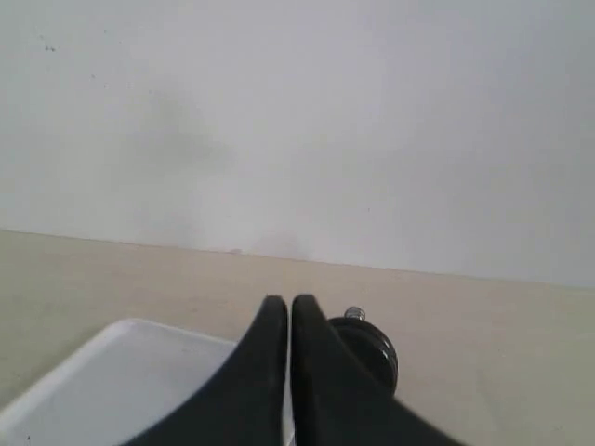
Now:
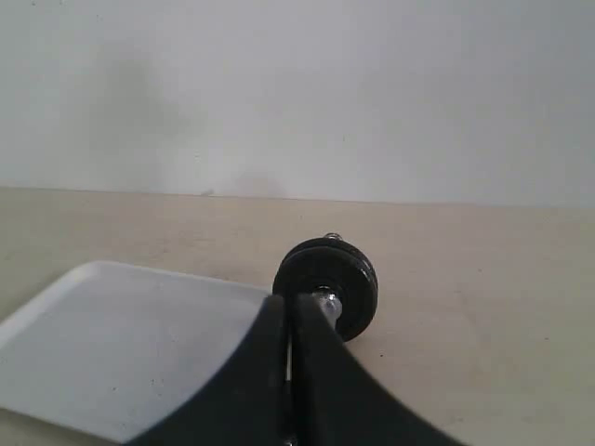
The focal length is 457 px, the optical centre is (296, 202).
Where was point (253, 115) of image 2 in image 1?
[283, 182]
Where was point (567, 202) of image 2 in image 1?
[587, 280]
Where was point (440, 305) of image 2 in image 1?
[459, 386]
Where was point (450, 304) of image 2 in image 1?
[469, 386]
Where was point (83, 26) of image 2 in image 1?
[132, 96]
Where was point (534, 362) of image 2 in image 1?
out of view
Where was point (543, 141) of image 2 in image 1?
[563, 221]
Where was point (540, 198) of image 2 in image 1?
[560, 275]
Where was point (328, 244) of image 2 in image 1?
[353, 324]
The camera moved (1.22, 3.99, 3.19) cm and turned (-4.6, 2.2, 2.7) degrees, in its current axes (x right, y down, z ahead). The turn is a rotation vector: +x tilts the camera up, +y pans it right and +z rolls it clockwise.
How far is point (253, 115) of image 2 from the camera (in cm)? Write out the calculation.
In image 1: (283, 182)
Lens distortion: small
Corrected for the turn = (283, 182) rotated by (4.6, -2.2, -2.7) degrees = (263, 146)
Disparity in y = 146 − 115 = 31 px
Pixels from centre = 146 − 202 = -56 px
Depth = (focal length × move down − pixels from centre × move ahead) ÷ disparity = (457 × 3.99 − (-56) × 3.19) ÷ 31 = (1823.43 − (-178.64)) ÷ 31 = 2002.07 ÷ 31 = 64.6 cm
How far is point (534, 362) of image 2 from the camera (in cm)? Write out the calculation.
In image 1: out of view, so can't triangulate
Estimated depth ≈ 39.5 cm
